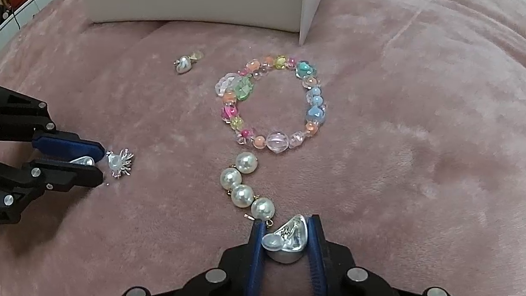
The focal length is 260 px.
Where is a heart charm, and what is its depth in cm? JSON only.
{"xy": [286, 245], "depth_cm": 10.9}
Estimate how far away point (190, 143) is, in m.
0.149
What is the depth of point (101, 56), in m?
0.205
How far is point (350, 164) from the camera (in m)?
0.134
